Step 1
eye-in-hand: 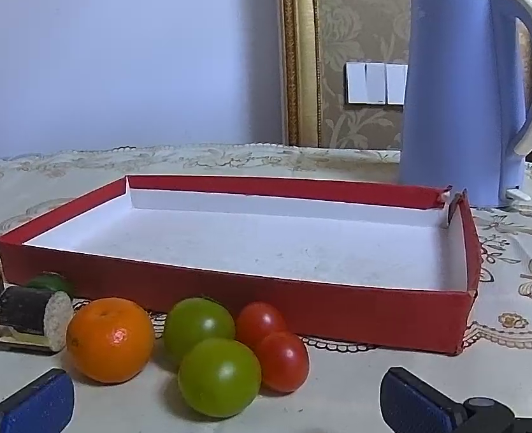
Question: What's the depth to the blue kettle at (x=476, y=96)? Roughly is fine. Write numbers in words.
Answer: Forty-four centimetres.

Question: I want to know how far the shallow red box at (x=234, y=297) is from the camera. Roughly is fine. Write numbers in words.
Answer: Twenty-five centimetres.

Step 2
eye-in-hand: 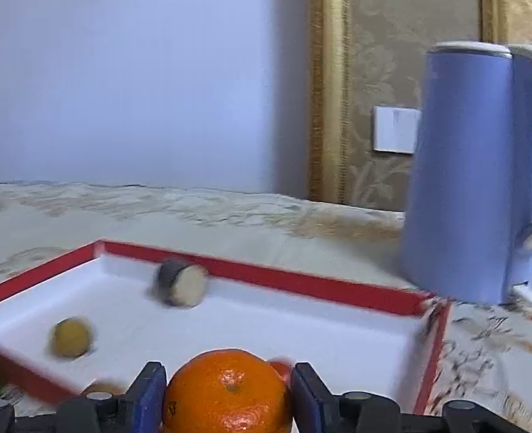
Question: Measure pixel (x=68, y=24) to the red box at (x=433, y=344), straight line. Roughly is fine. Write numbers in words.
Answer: One hundred nine centimetres.

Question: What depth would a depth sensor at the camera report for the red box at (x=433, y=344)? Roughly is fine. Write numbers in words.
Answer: Twenty-eight centimetres.

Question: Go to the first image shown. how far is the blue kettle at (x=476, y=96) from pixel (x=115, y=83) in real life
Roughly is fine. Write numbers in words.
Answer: Eighty-six centimetres.

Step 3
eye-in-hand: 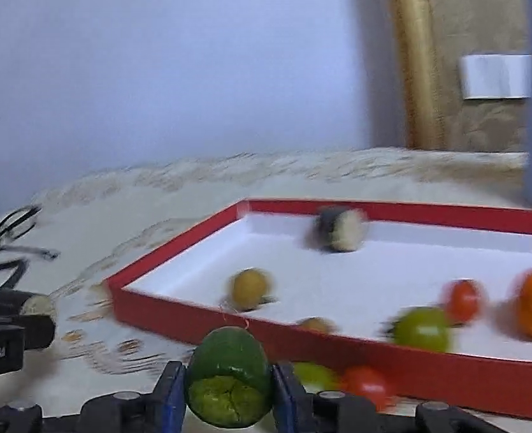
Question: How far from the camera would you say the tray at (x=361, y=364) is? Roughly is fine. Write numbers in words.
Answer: Twenty-two centimetres.

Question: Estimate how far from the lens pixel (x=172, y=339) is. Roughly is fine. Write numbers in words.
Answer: Thirty-one centimetres.

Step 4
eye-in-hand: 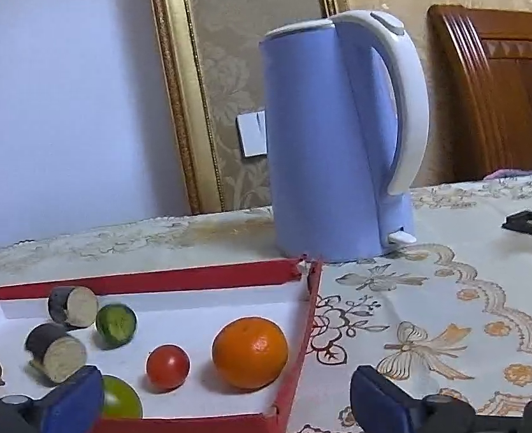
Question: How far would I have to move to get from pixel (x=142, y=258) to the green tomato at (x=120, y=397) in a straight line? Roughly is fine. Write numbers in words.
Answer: Thirty-five centimetres.

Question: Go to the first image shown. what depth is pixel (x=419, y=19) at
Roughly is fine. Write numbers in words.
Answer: Forty-seven centimetres.

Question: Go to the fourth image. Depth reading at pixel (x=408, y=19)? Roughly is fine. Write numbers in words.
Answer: One hundred six centimetres.

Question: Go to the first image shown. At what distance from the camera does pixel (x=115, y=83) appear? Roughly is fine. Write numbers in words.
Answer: One hundred six centimetres.

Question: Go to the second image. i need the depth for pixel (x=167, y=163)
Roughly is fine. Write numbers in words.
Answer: One hundred nine centimetres.

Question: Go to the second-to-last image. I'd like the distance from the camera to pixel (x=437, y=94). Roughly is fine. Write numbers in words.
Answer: Ninety-two centimetres.

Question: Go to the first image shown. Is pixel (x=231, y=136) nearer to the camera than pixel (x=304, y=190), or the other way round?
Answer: Pixel (x=304, y=190).

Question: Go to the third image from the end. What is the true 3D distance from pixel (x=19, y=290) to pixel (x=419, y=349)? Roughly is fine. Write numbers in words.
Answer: Thirty-two centimetres.

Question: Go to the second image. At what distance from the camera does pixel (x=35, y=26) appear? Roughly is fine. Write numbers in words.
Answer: One hundred three centimetres.

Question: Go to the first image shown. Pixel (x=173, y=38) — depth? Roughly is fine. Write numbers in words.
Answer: One hundred four centimetres.

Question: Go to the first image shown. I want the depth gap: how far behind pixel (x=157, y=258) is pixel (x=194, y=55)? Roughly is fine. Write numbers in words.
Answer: Seventy-one centimetres.

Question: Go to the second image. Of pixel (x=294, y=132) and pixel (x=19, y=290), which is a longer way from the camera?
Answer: Pixel (x=294, y=132).

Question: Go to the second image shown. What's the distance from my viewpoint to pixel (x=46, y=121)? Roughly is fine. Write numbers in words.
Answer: One hundred eight centimetres.

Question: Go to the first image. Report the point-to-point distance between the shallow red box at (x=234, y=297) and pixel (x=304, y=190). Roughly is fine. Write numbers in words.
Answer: Nineteen centimetres.

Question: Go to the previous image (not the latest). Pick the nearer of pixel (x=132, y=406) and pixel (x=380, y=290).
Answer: Pixel (x=132, y=406).

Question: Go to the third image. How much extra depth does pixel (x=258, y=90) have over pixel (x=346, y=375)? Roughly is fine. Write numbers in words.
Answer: Eighty-seven centimetres.

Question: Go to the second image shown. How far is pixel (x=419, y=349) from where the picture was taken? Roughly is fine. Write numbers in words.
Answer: Thirty-two centimetres.

